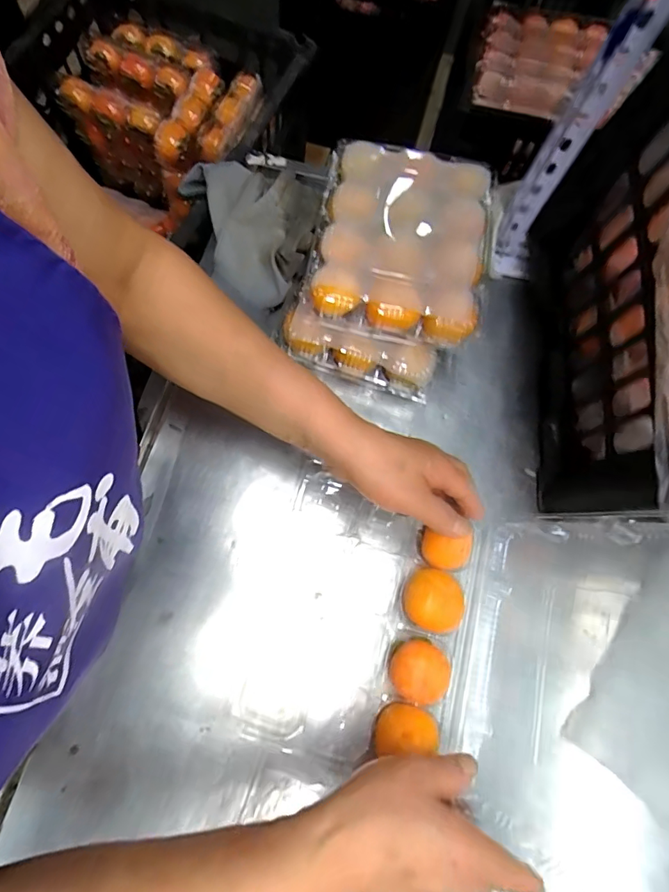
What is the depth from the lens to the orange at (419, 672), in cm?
39.3
